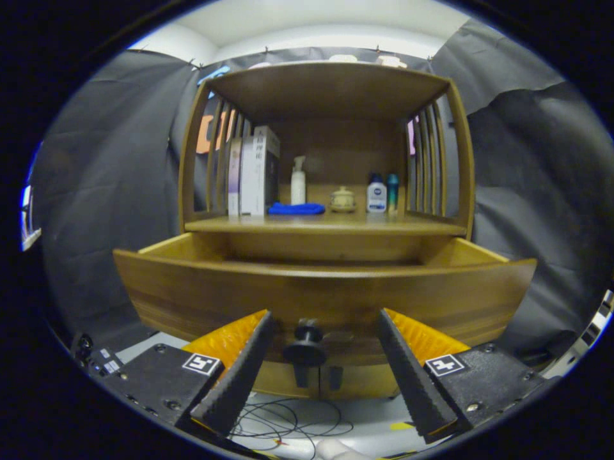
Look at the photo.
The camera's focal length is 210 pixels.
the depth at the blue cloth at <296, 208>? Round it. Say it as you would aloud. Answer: Fifty-four centimetres.
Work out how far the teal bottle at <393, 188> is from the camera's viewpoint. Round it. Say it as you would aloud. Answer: Sixty-one centimetres.
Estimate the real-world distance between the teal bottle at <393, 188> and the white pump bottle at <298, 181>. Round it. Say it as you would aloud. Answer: Thirty centimetres.
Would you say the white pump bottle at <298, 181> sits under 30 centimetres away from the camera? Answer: No.
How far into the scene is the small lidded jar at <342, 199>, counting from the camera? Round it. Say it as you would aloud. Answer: Fifty-nine centimetres.
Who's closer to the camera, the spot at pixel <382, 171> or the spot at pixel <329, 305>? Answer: The spot at pixel <329, 305>.
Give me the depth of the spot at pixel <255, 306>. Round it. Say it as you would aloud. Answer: Fifteen centimetres.
